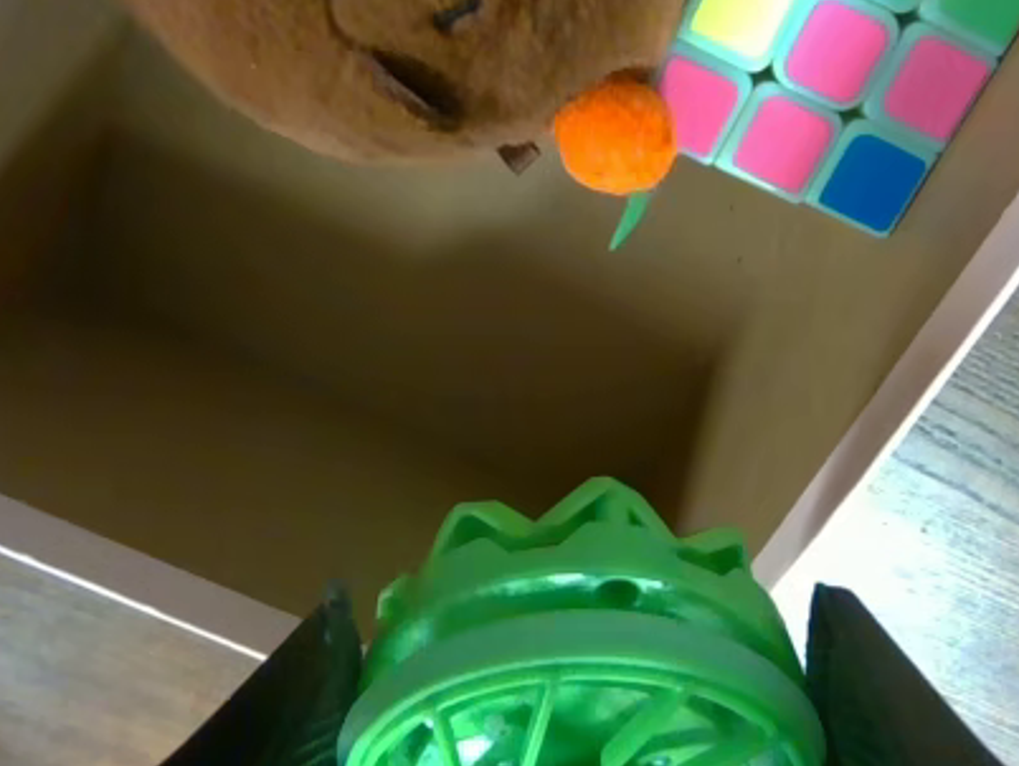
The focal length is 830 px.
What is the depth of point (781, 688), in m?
0.071
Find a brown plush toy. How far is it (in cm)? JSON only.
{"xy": [399, 19], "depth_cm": 13.4}
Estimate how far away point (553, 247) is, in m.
0.231
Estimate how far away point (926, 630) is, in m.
0.274
